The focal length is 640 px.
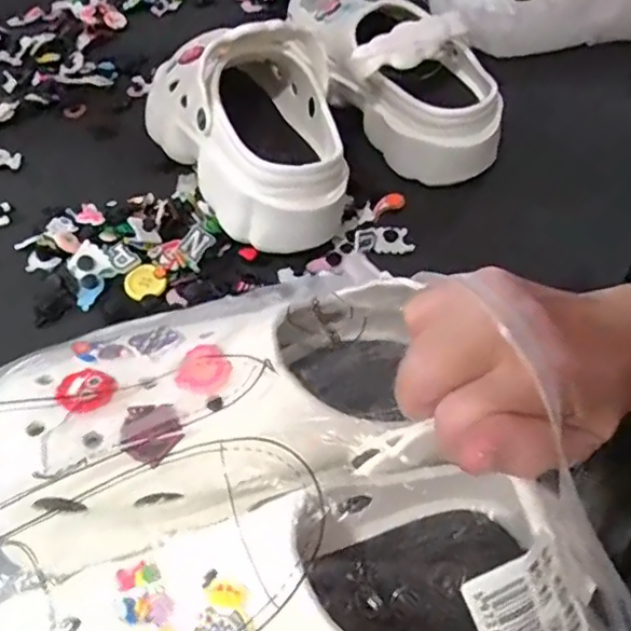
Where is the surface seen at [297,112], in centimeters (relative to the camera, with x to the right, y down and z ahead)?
(-1.5, -16.7, 52.8)

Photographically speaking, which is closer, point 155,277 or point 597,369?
point 597,369

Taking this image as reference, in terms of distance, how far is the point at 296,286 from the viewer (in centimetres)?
46.4

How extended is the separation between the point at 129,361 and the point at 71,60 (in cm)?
52.0

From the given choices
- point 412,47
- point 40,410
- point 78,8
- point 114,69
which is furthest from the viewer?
point 78,8

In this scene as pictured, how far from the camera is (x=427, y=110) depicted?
0.513 metres

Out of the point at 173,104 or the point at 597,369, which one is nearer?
the point at 597,369

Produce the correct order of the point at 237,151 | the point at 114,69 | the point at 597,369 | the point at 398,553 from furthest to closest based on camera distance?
the point at 114,69 → the point at 237,151 → the point at 597,369 → the point at 398,553

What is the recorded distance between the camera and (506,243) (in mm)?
731

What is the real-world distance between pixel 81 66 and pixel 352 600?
0.644 metres

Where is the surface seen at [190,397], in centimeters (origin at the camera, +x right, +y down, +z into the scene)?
(-5.4, 3.5, 27.4)

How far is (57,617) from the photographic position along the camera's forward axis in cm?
22.3

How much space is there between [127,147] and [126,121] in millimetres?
41

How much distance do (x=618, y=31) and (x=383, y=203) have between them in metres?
0.442

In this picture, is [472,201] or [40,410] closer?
[40,410]

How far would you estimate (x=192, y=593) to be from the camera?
0.728ft

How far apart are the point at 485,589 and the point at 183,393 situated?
5.60 inches

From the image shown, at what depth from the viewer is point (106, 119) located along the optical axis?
0.629 metres

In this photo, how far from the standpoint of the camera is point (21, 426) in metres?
0.263

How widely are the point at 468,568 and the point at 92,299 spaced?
0.337m

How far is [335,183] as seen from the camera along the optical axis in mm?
455

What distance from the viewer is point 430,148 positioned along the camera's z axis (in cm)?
53.1

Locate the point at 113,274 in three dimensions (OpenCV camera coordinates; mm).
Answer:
(-148, -30, 464)
